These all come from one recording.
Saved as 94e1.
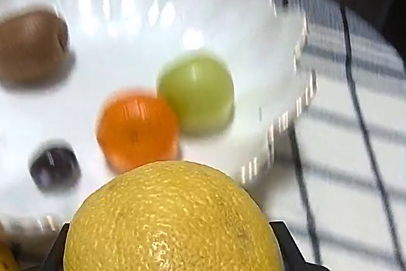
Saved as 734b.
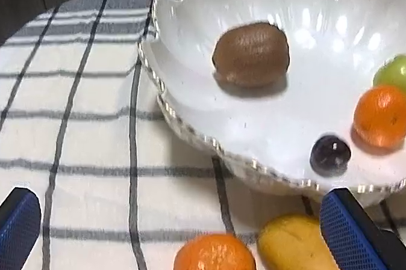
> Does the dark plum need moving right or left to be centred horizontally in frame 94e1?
Right
